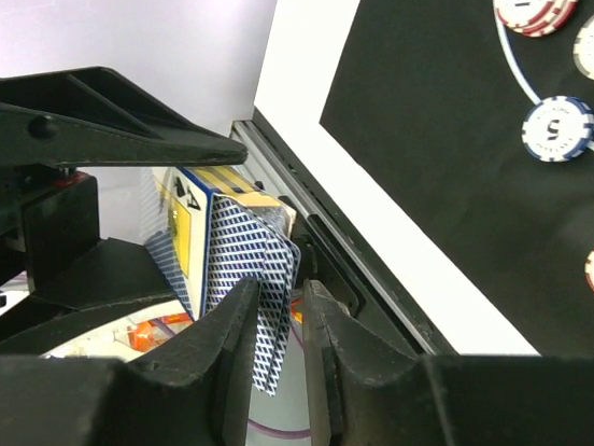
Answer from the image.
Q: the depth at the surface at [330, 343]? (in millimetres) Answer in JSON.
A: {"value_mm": 89}
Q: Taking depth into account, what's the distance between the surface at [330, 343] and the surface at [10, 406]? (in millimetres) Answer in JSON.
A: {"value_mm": 66}
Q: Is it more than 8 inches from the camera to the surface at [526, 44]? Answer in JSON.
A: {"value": true}
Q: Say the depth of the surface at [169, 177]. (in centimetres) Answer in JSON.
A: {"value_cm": 18.4}
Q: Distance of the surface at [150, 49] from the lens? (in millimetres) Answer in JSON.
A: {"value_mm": 569}
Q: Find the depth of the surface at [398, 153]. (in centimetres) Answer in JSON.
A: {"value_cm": 39.6}
